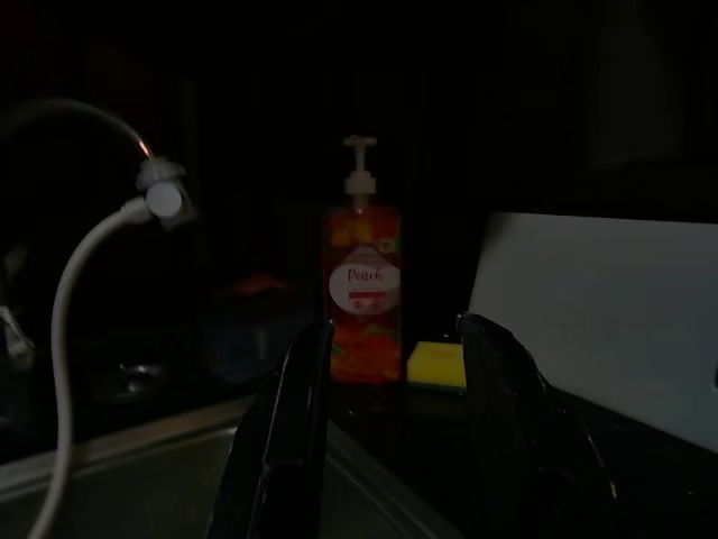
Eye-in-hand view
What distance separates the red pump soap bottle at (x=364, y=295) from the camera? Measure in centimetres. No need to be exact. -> 47 cm
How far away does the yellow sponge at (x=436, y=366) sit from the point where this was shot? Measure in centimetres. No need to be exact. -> 48 cm
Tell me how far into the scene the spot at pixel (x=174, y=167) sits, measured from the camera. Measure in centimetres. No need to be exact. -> 39 cm
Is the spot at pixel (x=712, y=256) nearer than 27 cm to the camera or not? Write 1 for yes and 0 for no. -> 0
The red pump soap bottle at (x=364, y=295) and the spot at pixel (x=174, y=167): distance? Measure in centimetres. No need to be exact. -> 22 cm
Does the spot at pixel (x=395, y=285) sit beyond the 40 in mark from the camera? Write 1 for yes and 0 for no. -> 0
